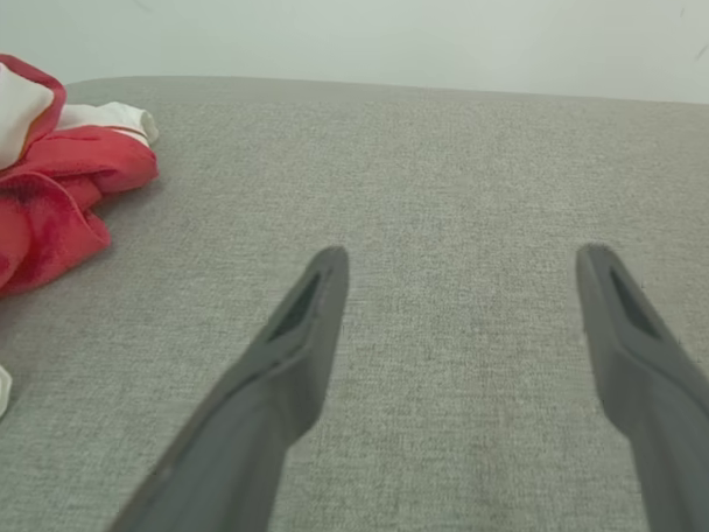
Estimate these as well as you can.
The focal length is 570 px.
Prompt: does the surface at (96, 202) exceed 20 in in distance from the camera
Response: no

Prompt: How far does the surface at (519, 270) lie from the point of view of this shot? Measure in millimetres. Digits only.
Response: 246

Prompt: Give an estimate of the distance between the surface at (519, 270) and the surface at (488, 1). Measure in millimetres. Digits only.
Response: 438

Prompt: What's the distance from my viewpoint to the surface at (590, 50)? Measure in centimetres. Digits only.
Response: 58.0

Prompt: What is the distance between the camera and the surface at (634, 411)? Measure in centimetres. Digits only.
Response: 7.5

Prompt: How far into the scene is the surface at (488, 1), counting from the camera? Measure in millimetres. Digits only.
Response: 574

